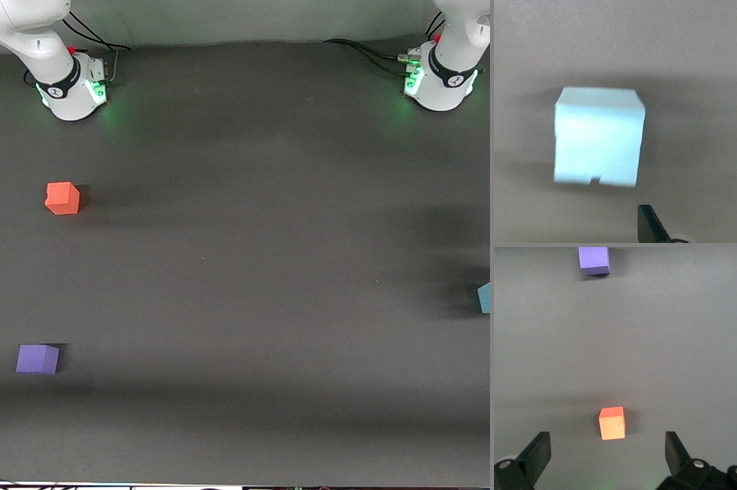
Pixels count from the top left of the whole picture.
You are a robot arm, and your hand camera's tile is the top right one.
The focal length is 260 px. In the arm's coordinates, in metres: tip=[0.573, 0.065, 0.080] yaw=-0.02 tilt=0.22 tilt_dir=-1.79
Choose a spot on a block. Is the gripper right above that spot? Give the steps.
Block: at (598, 135)
Where the gripper would land: (574, 164)
Error right in the image ≈ 0.022 m
Error up in the image ≈ 0.052 m
Image right, in the arm's axes = (cos(yaw), sin(yaw)) = (cos(-0.02), sin(-0.02)) = (1.000, -0.020)
Image up, in the arm's axes = (-sin(yaw), cos(yaw)) = (0.020, 1.000)
Move = error right × image right + error up × image up = 0.022 × (1.000, -0.020) + 0.052 × (0.020, 1.000) = (0.023, 0.052) m
New position = tip + move = (0.573, 0.065) + (0.023, 0.052) = (0.596, 0.117) m
Distance to move = √(0.023² + 0.052²) = 0.057 m
Lined up (within 0.02 m)? 0.057 ≥ 0.02, so no
